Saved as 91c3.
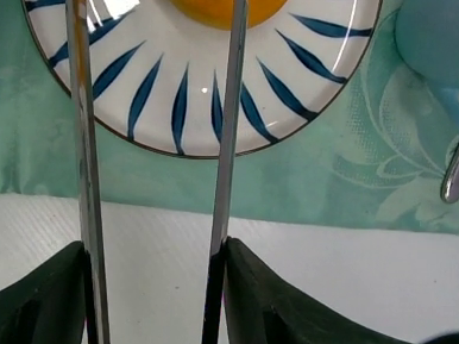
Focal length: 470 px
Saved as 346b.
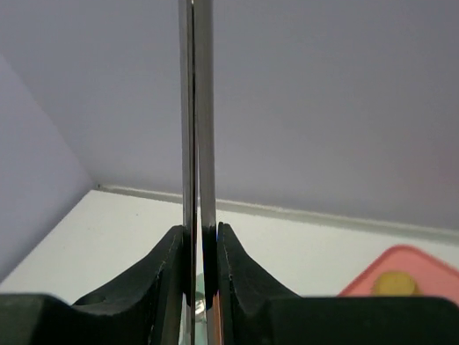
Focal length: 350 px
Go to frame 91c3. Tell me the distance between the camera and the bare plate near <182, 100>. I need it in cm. The depth of the bare plate near <182, 100> is 27.0 centimetres.
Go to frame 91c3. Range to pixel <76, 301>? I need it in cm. Looking through the camera, pixel <76, 301> is about 11.9 centimetres away.
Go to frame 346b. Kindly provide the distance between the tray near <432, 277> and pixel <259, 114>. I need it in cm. As the crow flies, the tray near <432, 277> to pixel <259, 114> is 37.2 centimetres.
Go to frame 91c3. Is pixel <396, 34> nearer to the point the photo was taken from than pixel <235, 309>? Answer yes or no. No.
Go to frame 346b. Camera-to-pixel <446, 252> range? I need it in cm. Pixel <446, 252> appears at a camera distance of 56.5 centimetres.
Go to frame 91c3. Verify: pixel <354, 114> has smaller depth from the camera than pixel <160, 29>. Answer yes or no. No.
